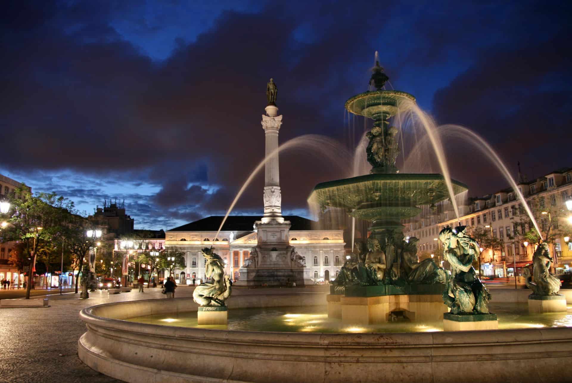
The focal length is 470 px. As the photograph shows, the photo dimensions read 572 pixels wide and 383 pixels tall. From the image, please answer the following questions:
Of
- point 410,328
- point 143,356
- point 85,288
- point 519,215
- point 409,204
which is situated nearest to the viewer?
point 143,356

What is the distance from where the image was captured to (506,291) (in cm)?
1656

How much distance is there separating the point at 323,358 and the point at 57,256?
65.9m

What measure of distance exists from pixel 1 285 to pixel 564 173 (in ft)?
243

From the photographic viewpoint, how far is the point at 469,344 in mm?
6004

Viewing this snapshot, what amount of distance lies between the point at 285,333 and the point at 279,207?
2422 inches

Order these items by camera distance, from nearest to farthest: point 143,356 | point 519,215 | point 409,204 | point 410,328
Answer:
point 143,356, point 410,328, point 409,204, point 519,215

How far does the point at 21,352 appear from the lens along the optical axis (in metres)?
10.6

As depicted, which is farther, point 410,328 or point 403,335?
point 410,328

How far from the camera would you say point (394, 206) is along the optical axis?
1282 cm

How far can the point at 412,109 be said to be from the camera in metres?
14.6

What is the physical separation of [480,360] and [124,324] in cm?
535

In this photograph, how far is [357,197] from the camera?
12758 millimetres

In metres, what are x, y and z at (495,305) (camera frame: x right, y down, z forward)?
(6.92, 3.76, 15.60)

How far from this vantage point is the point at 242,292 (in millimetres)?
35688

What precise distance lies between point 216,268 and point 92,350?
297cm

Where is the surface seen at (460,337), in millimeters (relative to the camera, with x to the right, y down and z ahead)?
(2201, 1845, 5969)

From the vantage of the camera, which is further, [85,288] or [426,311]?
[85,288]

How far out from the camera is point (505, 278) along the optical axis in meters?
69.7

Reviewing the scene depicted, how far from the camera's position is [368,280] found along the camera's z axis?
37.1 ft

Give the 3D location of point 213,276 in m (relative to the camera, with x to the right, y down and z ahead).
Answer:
(-1.62, 1.89, 10.53)

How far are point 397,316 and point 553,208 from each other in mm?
52419
